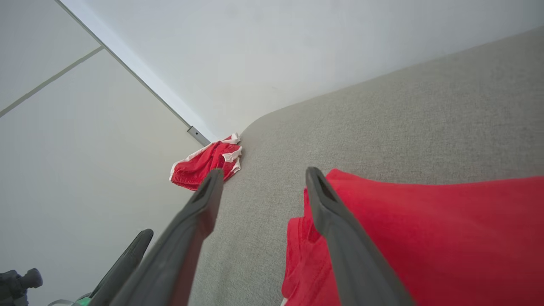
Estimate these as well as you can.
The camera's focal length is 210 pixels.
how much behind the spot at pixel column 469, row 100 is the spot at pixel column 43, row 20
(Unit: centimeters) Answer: 54 centimetres.
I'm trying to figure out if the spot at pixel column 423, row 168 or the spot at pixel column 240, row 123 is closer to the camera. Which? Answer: The spot at pixel column 423, row 168.
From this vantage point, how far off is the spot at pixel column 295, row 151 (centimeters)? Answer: 34 centimetres.
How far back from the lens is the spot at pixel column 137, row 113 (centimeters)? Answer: 94 centimetres.
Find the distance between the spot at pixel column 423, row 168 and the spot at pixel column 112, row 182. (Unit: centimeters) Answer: 103 centimetres.
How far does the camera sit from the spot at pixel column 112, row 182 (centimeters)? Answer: 84 centimetres.
